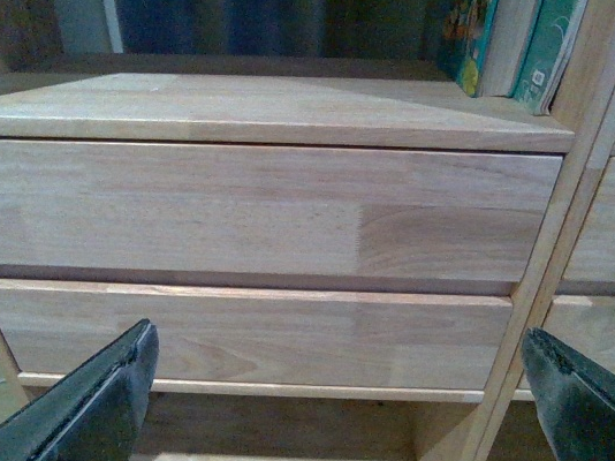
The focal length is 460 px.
### Depth estimate for the spot at pixel <92, 21>, please. In m, please. Digits only.
0.713

### Estimate the distance between the camera and the drawer fronts at <252, 211>. In m, please. Digits only.
0.421

### Which of these is closer to the viewer: the spot at pixel <311, 320> or the spot at pixel <569, 81>?
spot at pixel <569, 81>

### The spot at pixel <244, 316> — depth? In m, please. Digits only.
0.486

### Is the spot at pixel <126, 188> or the spot at pixel <485, 410> the nearer one?
spot at pixel <126, 188>

### Please give distance of the spot at pixel <92, 21> from the drawer fronts at <252, 211>. In m, please. Digits only.
0.511

